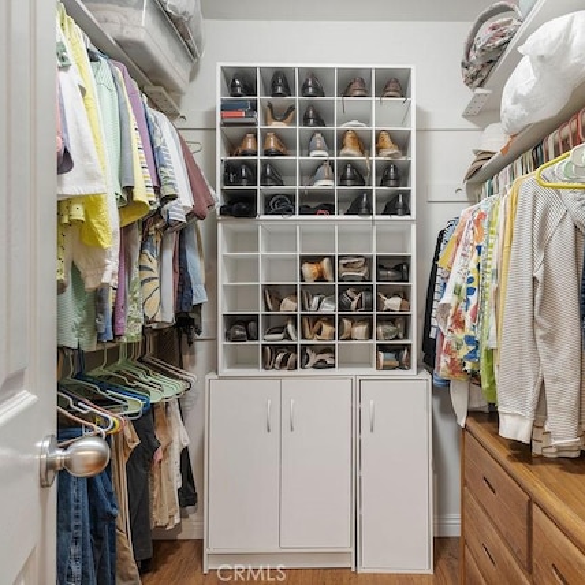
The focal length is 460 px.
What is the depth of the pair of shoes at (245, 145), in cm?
206.1
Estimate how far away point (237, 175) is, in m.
2.066
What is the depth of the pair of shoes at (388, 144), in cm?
210.5
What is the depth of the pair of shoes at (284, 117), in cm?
213.7
